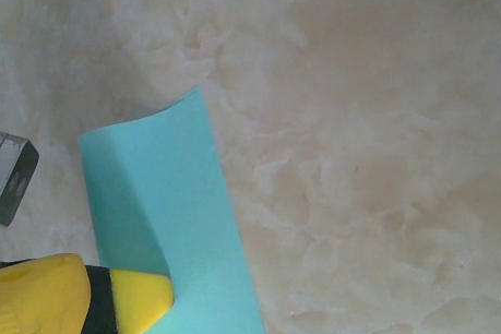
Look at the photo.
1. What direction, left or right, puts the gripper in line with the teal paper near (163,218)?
Left.
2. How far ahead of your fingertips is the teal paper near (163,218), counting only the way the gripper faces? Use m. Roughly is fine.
0.13 m.
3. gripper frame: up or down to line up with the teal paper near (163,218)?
Down.
